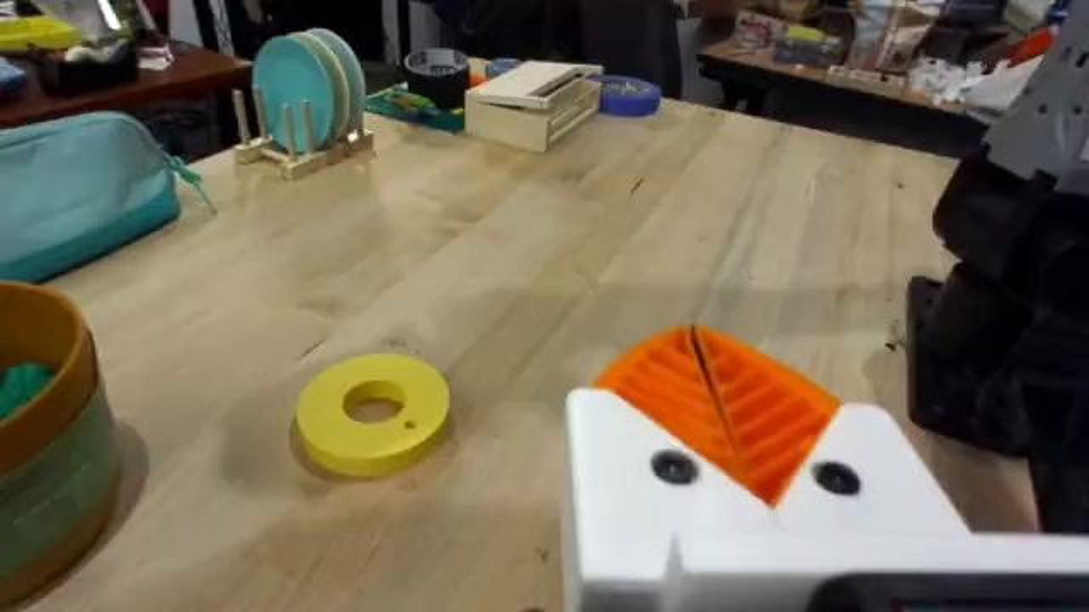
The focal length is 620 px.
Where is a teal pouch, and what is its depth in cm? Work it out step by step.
Pixel: (79, 187)
Edges: (77, 117), (104, 253)
Apparent size = √((104 - 77)² + (253 - 117)²) = 139 px
Physical size ≈ 11.1 cm
Depth = focal length × physical size / apparent size = 620 × 11.1 / 139 = 49.5 cm
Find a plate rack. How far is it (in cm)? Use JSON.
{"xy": [303, 165], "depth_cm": 65.6}
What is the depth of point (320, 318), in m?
0.46
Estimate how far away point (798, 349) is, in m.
0.46
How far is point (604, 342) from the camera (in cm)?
45.4
